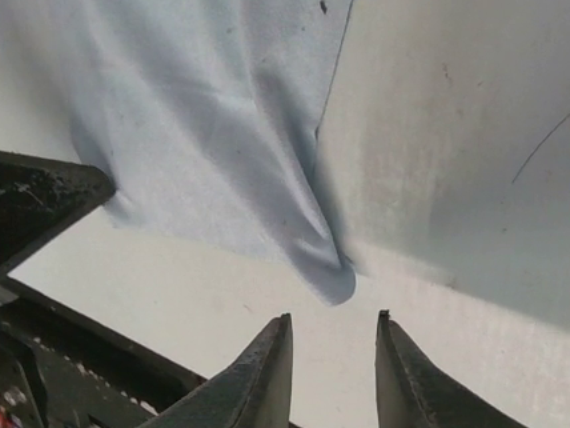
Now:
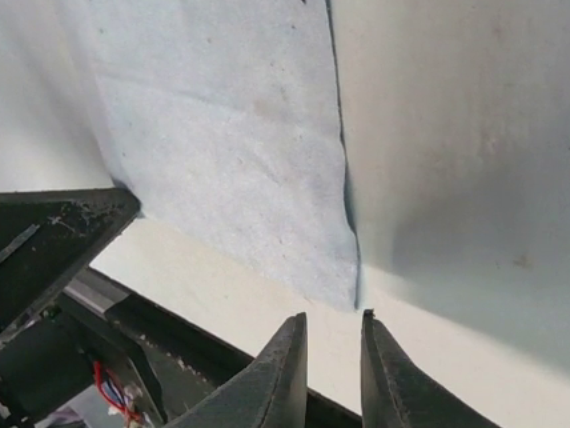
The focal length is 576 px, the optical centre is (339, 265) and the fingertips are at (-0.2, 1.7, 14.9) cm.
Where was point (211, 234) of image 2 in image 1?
[176, 229]
